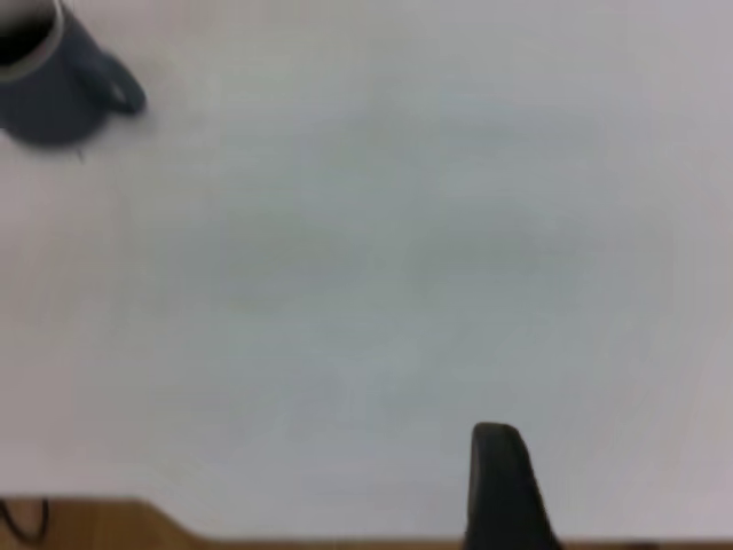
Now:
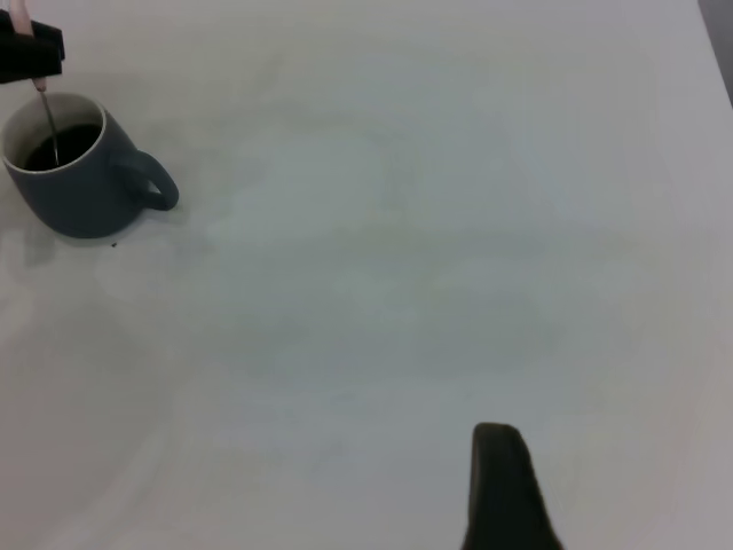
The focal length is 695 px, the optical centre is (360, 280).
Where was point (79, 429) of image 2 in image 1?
[53, 351]
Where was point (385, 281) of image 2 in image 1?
[369, 196]
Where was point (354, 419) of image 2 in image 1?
[338, 341]
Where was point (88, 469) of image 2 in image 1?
[65, 392]
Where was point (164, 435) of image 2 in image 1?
[142, 358]
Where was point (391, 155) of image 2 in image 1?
[375, 57]
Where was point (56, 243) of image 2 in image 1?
[16, 153]
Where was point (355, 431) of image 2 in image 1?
[339, 352]
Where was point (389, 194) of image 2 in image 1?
[374, 100]
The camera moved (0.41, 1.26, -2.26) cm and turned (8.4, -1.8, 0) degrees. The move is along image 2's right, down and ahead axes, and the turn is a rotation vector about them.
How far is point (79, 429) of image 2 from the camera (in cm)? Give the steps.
Match in image 1: (53, 351)
Lens distortion: small
With the camera's turn undone = (53, 351) rotated by (-8.4, 1.8, 0) degrees = (71, 455)
Parallax in y = 455 - 429 = 26 px
Pixels from centre = 455 - 280 = 175 px
Depth = (focal length · move down - pixels from centre · move ahead) / parallax = (695 · 1.26 - 175 · (-2.26)) / 26 = (875.7 - (-395.5)) / 26 = 1271.2 / 26 = 48.9 cm
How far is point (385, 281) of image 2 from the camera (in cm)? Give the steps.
Match in image 1: (369, 196)
Lens distortion: small
With the camera's turn undone = (369, 196) rotated by (-8.4, 1.8, 0) degrees = (391, 298)
Parallax in y = 298 - 281 = 17 px
Pixels from centre = 298 - 280 = 18 px
Depth = (focal length · move down - pixels from centre · move ahead) / parallax = (695 · 1.26 - 18 · (-2.26)) / 17 = (875.7 - (-40.68)) / 17 = 916.38 / 17 = 53.9 cm
